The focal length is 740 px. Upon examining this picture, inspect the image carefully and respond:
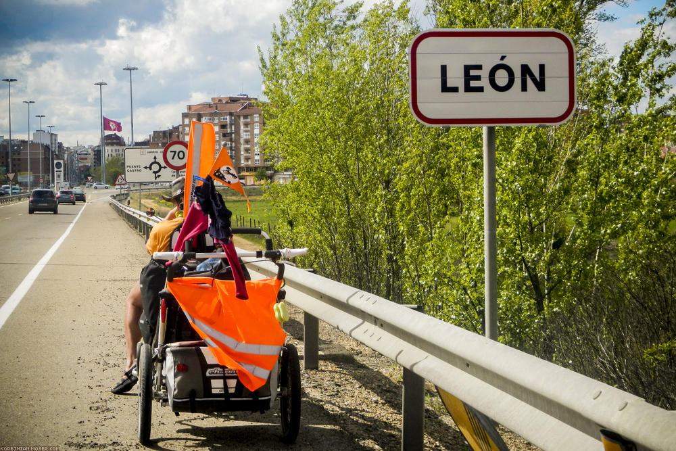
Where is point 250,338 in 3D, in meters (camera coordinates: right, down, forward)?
(-0.50, 0.65, 4.27)

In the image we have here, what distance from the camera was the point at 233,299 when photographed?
4309mm

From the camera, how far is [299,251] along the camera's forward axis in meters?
4.64

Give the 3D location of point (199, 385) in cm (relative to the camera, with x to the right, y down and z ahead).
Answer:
(-81, 94, 434)

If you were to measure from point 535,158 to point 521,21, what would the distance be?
155cm

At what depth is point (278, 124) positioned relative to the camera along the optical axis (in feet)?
45.3

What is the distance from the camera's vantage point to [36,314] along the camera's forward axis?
9.48 metres

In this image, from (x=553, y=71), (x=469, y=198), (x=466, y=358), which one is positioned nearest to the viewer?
(x=466, y=358)

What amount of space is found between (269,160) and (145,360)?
12213 millimetres

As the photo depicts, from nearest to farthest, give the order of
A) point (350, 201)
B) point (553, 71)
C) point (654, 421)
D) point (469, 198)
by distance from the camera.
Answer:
point (654, 421) → point (553, 71) → point (469, 198) → point (350, 201)

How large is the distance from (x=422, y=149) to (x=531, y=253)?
2.73 m

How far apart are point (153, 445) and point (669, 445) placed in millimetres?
3299

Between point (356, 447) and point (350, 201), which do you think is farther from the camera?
point (350, 201)

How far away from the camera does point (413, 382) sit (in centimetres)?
421

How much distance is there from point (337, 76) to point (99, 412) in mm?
7833

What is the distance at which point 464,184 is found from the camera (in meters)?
8.73

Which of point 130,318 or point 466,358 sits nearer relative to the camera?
point 466,358

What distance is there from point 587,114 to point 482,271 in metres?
2.60

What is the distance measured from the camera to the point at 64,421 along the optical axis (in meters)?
4.93

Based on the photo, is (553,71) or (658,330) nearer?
(553,71)

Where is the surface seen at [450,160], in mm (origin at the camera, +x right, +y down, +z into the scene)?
(1391, -802, 9172)

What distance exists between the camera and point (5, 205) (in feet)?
228

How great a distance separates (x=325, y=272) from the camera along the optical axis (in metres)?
13.7
